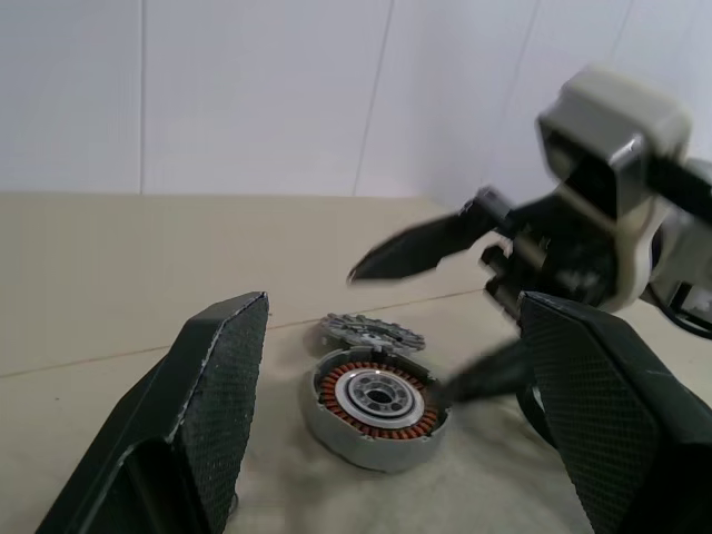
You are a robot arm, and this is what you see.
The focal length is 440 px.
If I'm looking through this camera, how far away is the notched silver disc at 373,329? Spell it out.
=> thirty-five centimetres
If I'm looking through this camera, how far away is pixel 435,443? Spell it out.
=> twenty-five centimetres
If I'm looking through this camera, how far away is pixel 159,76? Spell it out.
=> fifty-three centimetres
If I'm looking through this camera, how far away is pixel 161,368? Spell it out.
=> seven centimetres
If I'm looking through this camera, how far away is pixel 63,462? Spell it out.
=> twenty-one centimetres
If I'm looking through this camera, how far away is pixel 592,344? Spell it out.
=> seven centimetres
